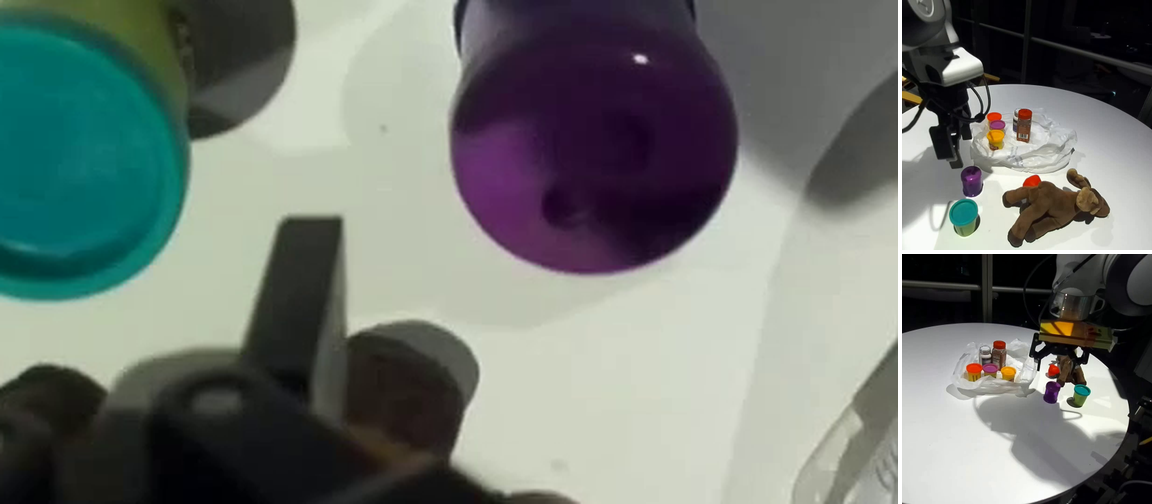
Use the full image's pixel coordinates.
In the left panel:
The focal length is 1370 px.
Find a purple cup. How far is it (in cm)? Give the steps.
Location: (591, 130)
Opposite edges: (456, 90), (728, 90)
Size in the image = 728 - 456 = 272 px
Real size ≈ 4.2 cm
Depth = focal length · real size / size in the image = 1370 · 4.2 / 272 = 21.2 cm
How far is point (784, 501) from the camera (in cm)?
31.9
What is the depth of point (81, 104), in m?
0.217
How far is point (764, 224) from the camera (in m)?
0.285
